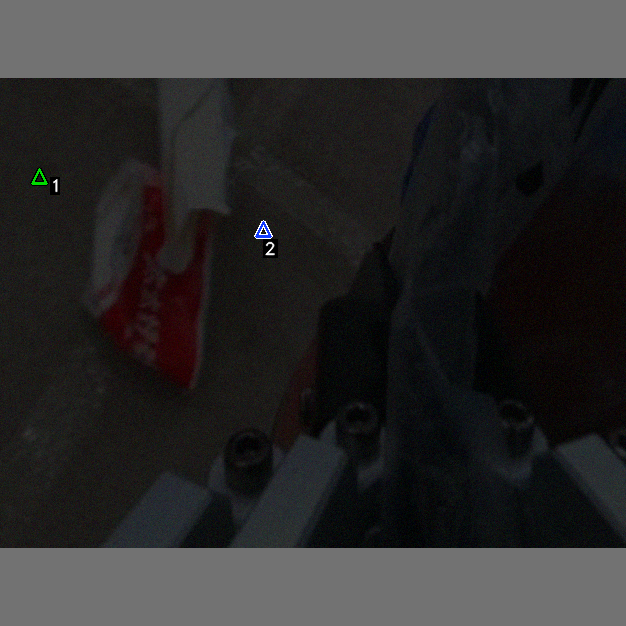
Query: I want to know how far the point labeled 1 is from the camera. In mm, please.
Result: Roughly 505 mm
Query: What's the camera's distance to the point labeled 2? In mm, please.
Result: Roughly 553 mm
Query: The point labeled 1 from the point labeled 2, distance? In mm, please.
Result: Roughly 205 mm
